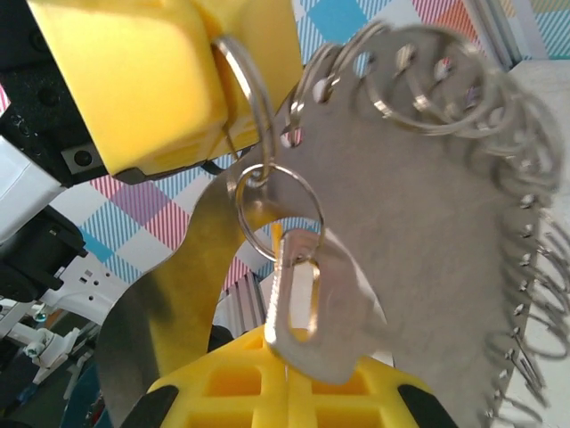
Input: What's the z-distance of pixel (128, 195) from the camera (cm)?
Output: 70.4 cm
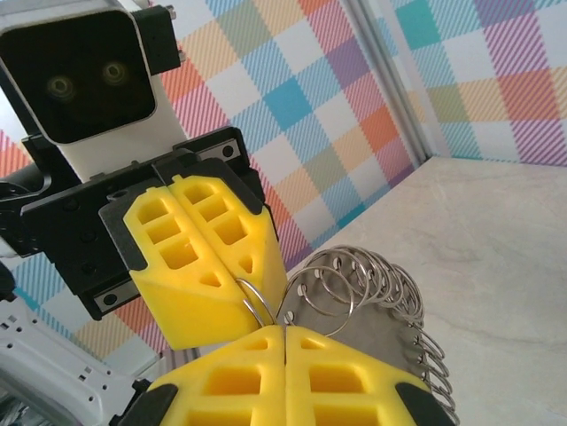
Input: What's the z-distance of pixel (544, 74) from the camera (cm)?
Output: 53.8 cm
